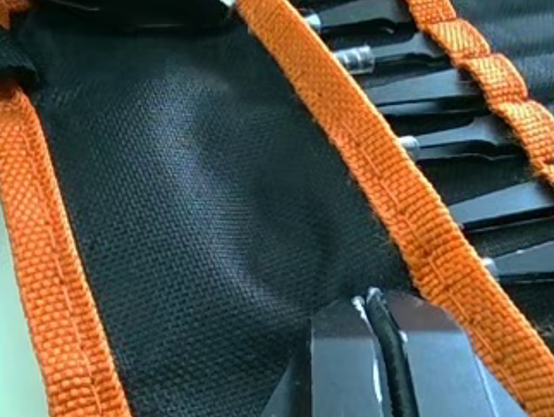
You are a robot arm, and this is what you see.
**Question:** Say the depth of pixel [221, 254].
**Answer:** It's 0.108 metres away.

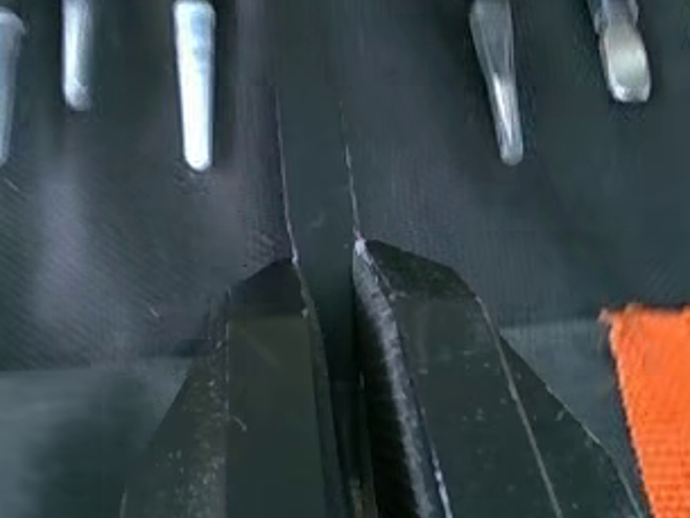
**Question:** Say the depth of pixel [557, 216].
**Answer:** It's 0.124 metres away.

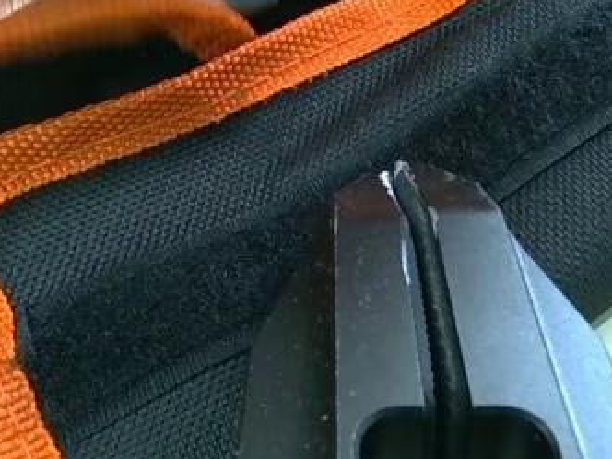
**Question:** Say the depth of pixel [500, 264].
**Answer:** It's 0.069 metres away.

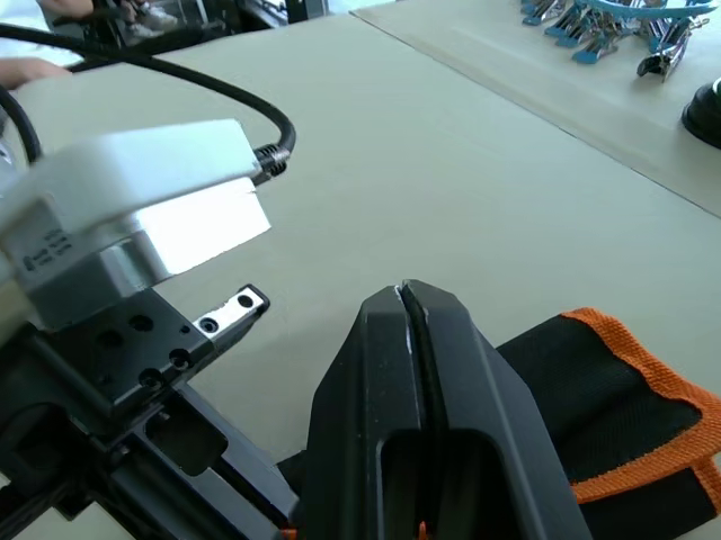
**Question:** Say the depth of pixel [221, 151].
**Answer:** It's 0.089 metres away.

